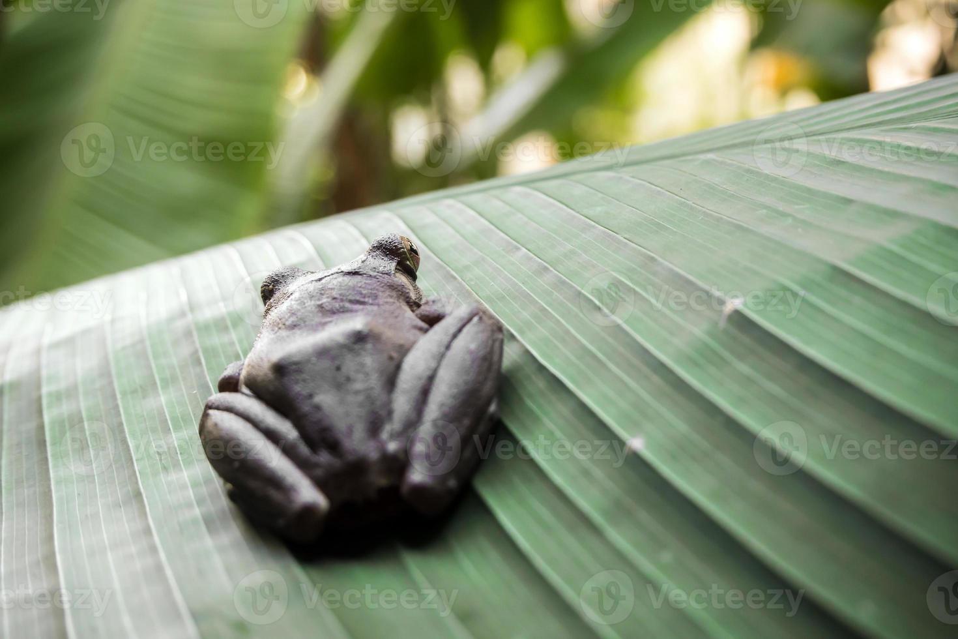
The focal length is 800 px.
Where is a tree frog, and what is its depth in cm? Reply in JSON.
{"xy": [354, 398], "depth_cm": 10.0}
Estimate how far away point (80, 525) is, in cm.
10.8
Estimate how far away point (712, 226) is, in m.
0.121
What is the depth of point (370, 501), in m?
0.096
